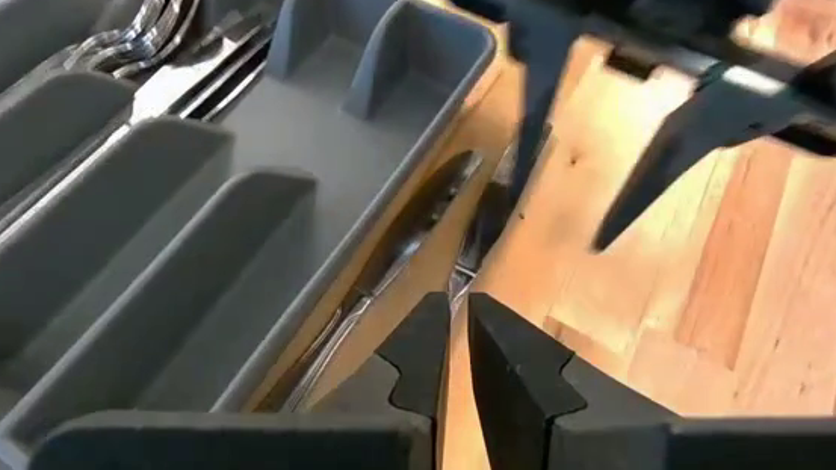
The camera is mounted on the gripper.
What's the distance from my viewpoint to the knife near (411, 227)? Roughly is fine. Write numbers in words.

twenty-six centimetres

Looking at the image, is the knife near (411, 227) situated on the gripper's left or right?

left

